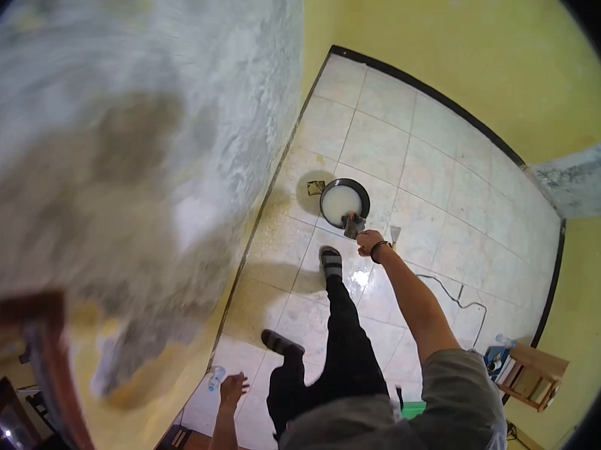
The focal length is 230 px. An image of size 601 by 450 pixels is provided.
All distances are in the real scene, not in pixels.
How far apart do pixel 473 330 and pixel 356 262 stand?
3.769 ft

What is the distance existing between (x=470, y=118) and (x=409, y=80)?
0.56 m

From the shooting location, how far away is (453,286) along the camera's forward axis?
1.24 metres

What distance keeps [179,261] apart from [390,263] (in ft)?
1.60

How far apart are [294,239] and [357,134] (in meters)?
0.72

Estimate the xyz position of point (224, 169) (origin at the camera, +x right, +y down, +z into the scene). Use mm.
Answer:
(-179, -133, 515)

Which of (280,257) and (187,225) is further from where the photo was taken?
(280,257)

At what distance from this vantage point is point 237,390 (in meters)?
0.51

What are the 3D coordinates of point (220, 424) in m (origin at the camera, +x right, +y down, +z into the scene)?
(-0.195, 0.515, 0.399)

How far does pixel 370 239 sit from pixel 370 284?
2.385ft

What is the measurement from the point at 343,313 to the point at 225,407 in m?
0.51

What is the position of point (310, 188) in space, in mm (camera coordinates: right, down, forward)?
(56, -202, 1258)

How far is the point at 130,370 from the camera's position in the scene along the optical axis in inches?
11.80

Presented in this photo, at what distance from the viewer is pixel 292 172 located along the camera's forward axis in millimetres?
1284

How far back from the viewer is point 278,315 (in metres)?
1.23

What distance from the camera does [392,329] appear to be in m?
1.20

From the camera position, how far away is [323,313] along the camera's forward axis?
1.23 m

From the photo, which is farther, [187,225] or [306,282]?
[306,282]

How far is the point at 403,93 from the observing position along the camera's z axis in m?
1.27

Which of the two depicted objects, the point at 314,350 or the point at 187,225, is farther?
the point at 314,350

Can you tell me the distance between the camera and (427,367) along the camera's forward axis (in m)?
0.25
